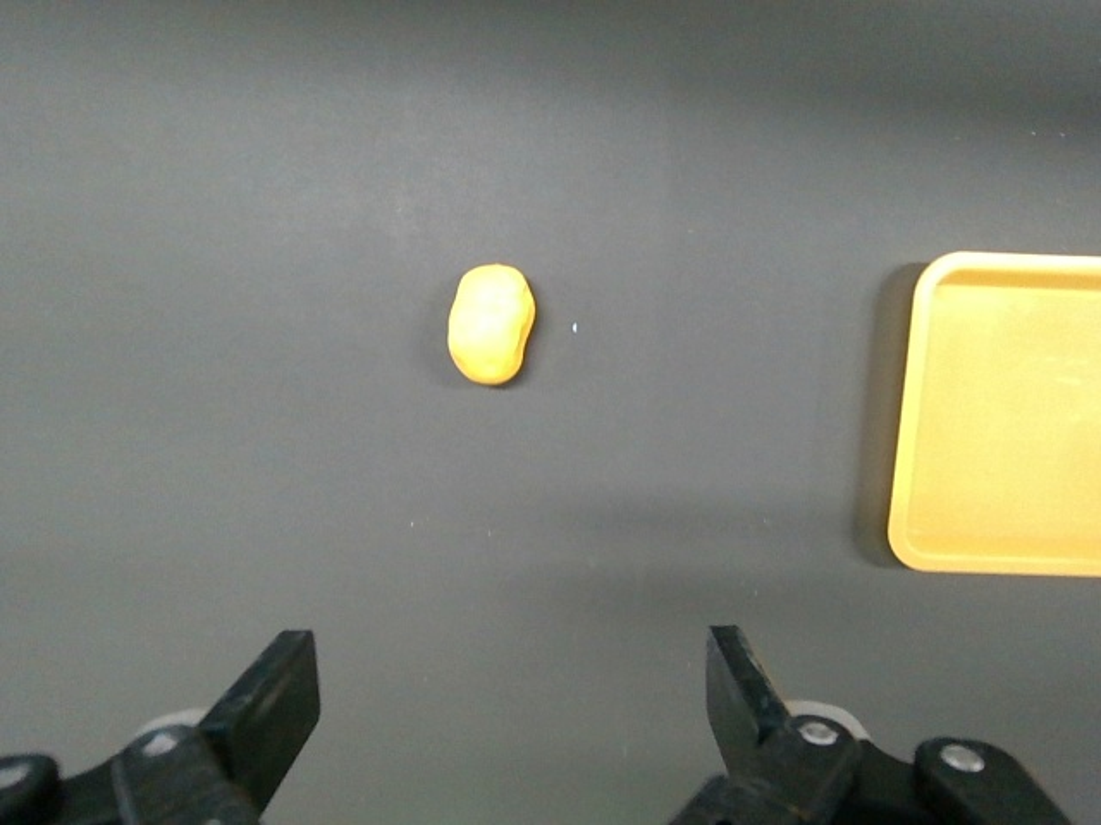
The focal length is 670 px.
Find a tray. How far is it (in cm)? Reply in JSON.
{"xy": [995, 494], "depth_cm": 57.3}
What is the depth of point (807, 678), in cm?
60.0
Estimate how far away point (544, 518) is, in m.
0.580
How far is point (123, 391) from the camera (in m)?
0.564
